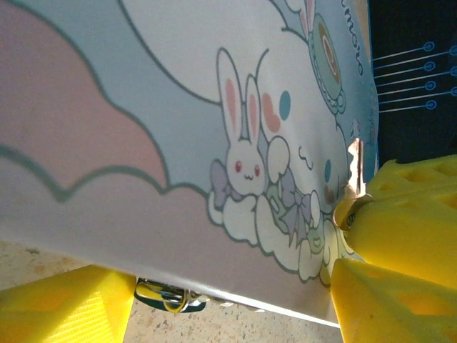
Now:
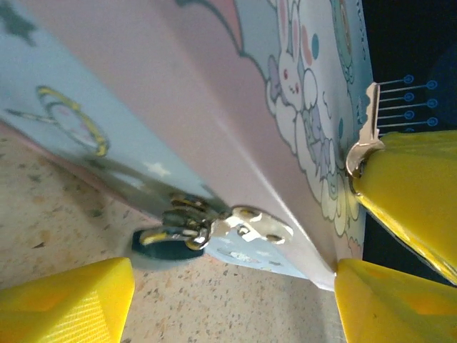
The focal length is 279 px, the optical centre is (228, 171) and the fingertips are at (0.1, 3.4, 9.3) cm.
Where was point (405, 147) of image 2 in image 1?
[397, 195]
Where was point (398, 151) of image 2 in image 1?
[388, 204]
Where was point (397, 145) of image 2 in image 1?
[389, 191]
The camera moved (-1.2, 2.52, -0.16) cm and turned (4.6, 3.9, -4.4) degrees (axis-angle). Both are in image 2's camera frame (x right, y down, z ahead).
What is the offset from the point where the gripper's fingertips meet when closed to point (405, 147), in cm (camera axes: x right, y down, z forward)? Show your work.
Same point in image 1: (397, 195)
Lens distortion: small
Without the rotation = (397, 195) rotated by (-4.6, -3.9, 4.4) degrees = (371, 228)
Shift in y = 228 - 147 = 81 px
Pixels from centre = 228 - 171 = 57 px
Depth = (focal length × move down - pixels from centre × move ahead) / shift = (279 × 2.52 - 57 × (-0.16)) / 81 = (703.08 - (-9.12)) / 81 = 712.2 / 81 = 8.8 cm
Right of the camera = (x - centre x) × depth / focal length = (405 - 228) × 8.8 / 279 = 5.6 cm
Down from the camera = (y - centre y) × depth / focal length = (147 - 171) × 8.8 / 279 = -0.8 cm
Offset = (right, down, depth) - fingertips = (5.6, -0.8, 8.8) - (0.1, 3.4, 9.3) = (5.5, -4.2, -0.5) cm
Is that point where the fingertips would close? no
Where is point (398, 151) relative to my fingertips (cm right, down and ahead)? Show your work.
Same point in image 1: (388, 204)
Lens distortion: small
Without the rotation = (388, 204) rotated by (-4.6, -3.9, 4.4) degrees = (362, 237)
Shift in y = 237 - 151 = 86 px
Pixels from centre = 237 - 171 = 66 px
Depth = (focal length × move down - pixels from centre × move ahead) / shift = (279 × 2.52 - 66 × (-0.16)) / 86 = (703.08 - (-10.56)) / 86 = 713.64 / 86 = 8.3 cm
Right of the camera = (x - centre x) × depth / focal length = (398 - 228) × 8.3 / 279 = 5.1 cm
Down from the camera = (y - centre y) × depth / focal length = (151 - 171) × 8.3 / 279 = -0.6 cm
Offset = (right, down, depth) - fingertips = (5.1, -0.6, 8.3) - (0.1, 3.4, 9.3) = (5.0, -4.0, -1.0) cm
Is that point where the fingertips would close? no
